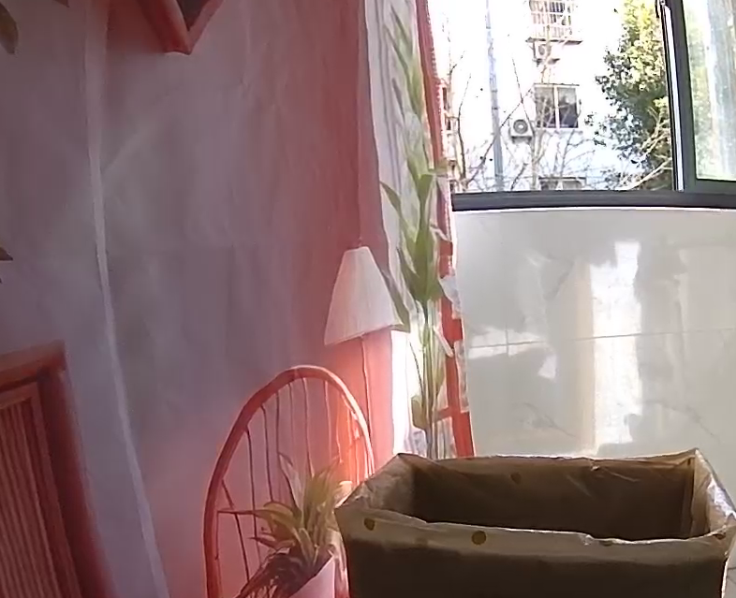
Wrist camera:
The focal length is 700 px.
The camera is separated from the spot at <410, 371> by 1.138 metres.
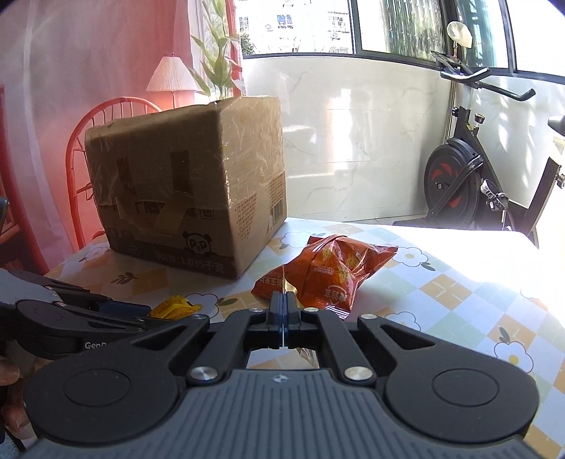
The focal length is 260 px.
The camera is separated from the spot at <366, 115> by 1.327 metres.
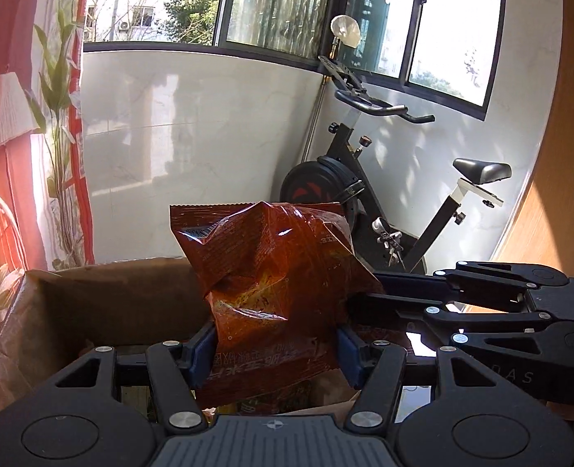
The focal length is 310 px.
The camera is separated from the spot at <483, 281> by 0.163 metres.
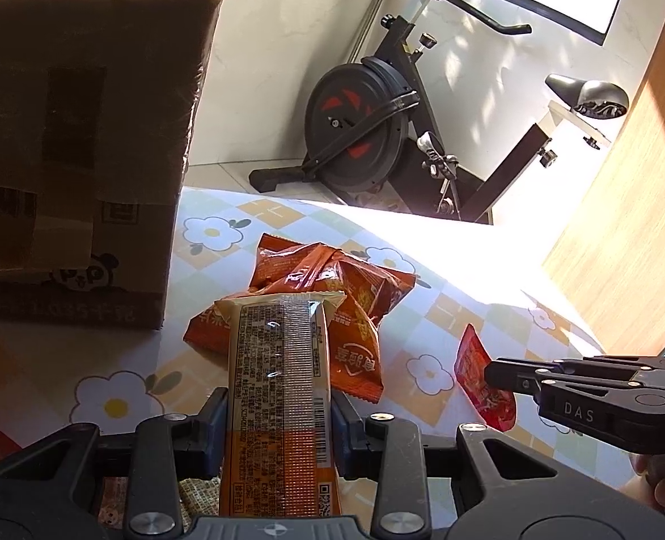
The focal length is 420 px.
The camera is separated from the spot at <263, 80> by 1.477 metres.
